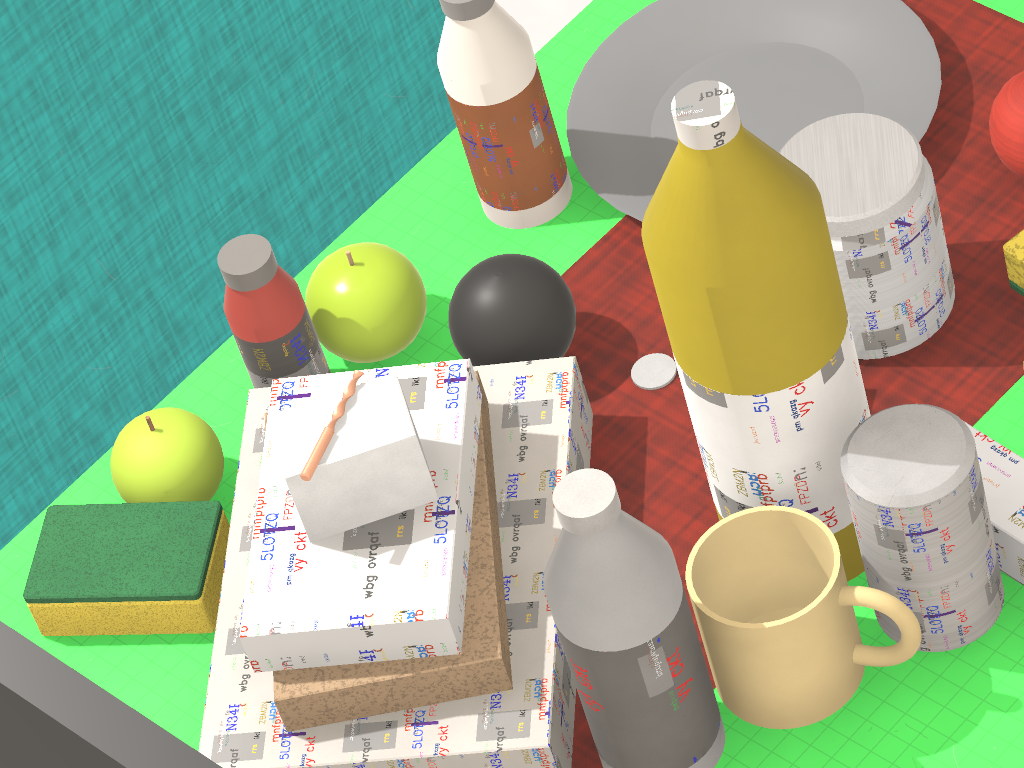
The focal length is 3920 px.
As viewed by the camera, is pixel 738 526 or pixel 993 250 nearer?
pixel 738 526

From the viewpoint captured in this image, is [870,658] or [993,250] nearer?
[870,658]

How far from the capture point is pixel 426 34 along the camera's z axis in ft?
8.950

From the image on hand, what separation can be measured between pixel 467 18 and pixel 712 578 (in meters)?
0.362

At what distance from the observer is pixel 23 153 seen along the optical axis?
247.9 centimetres

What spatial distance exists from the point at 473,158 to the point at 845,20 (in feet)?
0.790

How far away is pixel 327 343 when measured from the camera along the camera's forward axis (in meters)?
2.161

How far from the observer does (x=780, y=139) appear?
2.228 metres

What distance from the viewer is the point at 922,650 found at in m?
1.964

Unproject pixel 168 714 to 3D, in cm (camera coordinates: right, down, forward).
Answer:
(-18.0, 17.3, 204.8)

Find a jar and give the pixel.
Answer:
(880,228)

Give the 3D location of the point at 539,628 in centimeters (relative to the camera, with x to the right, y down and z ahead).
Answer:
(1.4, 12.3, 196.9)

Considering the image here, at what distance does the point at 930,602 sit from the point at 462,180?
1.534ft

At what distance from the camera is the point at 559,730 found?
194.7cm

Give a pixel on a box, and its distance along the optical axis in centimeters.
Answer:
[375, 564], 194.4 centimeters

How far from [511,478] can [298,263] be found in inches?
28.10

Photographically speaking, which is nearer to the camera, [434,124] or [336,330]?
[336,330]

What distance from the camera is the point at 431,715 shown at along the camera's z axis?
1.947 meters

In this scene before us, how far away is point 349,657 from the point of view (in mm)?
1939
